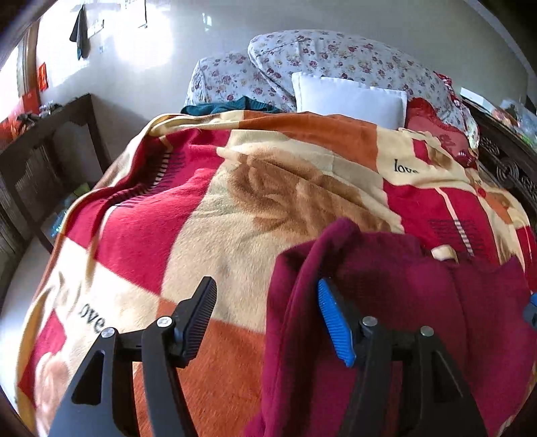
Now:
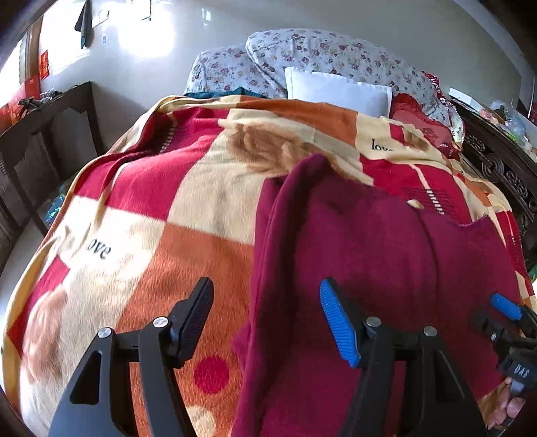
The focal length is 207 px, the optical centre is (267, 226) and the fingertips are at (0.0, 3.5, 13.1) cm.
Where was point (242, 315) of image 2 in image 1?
[254, 402]
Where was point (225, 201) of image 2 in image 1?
[228, 277]
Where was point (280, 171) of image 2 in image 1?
[295, 226]
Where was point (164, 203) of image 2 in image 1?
[156, 270]
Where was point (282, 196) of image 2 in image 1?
[303, 280]
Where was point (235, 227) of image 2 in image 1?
[242, 311]
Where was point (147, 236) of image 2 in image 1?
[140, 313]
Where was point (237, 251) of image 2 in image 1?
[245, 339]
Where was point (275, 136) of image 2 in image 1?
[287, 170]
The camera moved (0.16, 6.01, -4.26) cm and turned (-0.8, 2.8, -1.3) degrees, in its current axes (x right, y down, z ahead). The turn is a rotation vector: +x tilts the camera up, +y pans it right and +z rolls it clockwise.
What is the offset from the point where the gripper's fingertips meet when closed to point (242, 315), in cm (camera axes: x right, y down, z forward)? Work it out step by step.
Same point in image 1: (254, 402)
Lens distortion: too large to triangulate
Estimated depth ≈ 15.8 cm
Right of the camera ≈ -2.0 cm
Down from the camera ≈ 7.3 cm
Offset = (right, down, depth) - fingertips = (-2.0, 7.3, 15.8) - (0.0, 3.5, 13.1) = (-2.0, 3.8, 2.7) cm
Between the fingers? no
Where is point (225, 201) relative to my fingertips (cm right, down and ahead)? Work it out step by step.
Same point in image 1: (228, 277)
Lens distortion: small
Corrected for the turn = (228, 277) rotated by (0.8, -2.8, 1.3) degrees = (216, 273)
Parallax in y = 273 - 201 = 72 px
Pixels from centre = 273 - 226 = 47 px
Depth = (focal length * move down - pixels from centre * move ahead) / parallax = (207 * 6.01 - 47 * (-4.26)) / 72 = (1244.07 - (-200.22)) / 72 = 1444.29 / 72 = 20.1 cm
Right of the camera = (x - centre x) * depth / focal length = (225 - 267) * 20.1 / 207 = -4.1 cm
Down from the camera = (y - centre y) * depth / focal length = (201 - 226) * 20.1 / 207 = -2.4 cm
Offset = (right, down, depth) - fingertips = (-4.1, -2.4, 20.1) - (0.0, 3.5, 13.1) = (-4.1, -5.9, 7.0) cm
Between the fingers? no
